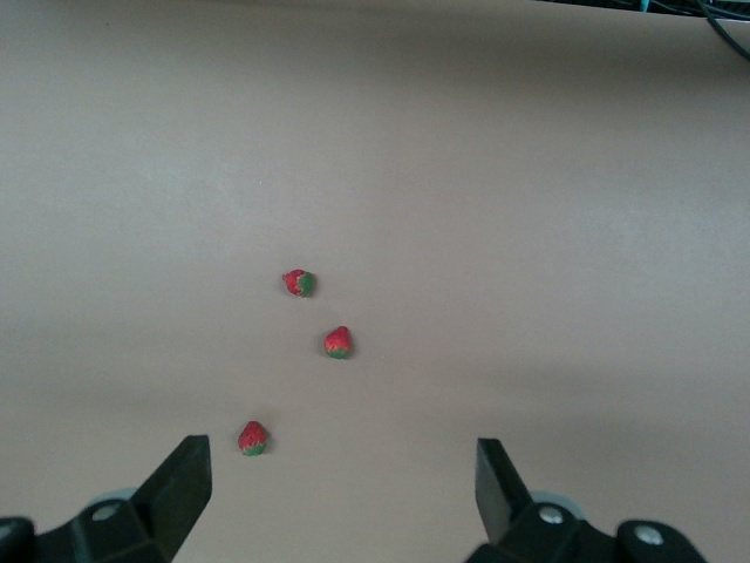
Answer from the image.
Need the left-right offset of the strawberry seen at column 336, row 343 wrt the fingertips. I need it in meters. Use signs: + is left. 0.03
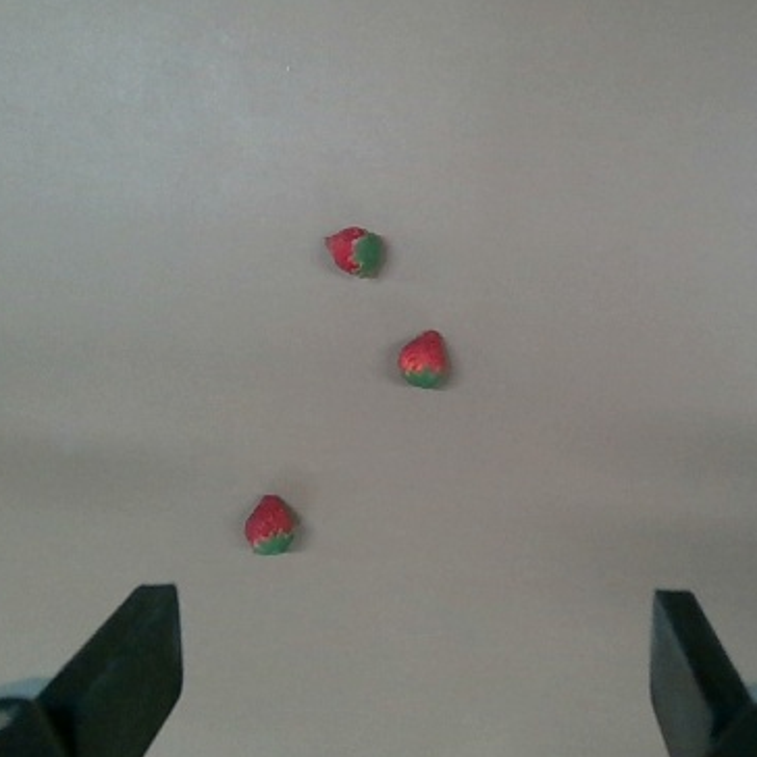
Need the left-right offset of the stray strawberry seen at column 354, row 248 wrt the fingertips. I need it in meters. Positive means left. 0.06
